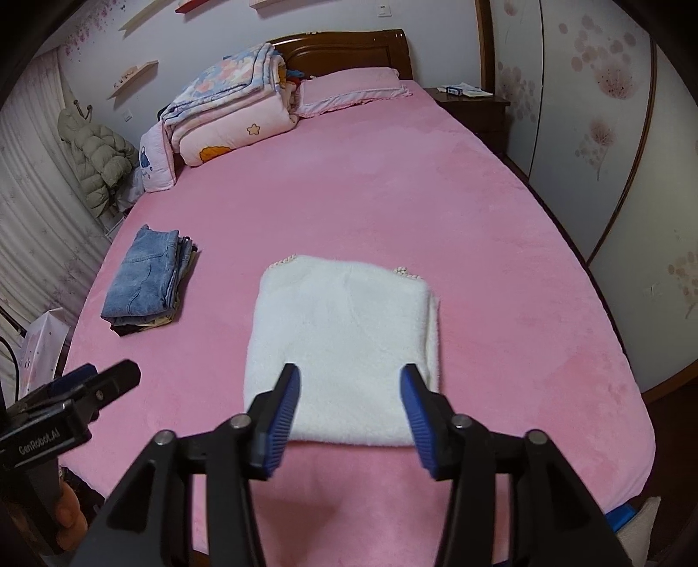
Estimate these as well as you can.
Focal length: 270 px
> How far does point (518, 124) sit from point (458, 196), in centimeters?
The distance is about 137 cm.
> Distance of point (458, 196) from the lens, in centimeters?
Its depth is about 58 cm.
> Camera distance of point (360, 113), in centimeters?
Around 105 cm.
> please estimate depth for point (343, 227)
Report lengths in centimeters.
I'd say 60 cm.
> Which would the camera see as farther away: point (518, 124) or point (476, 201)?
Point (518, 124) sits farther back.
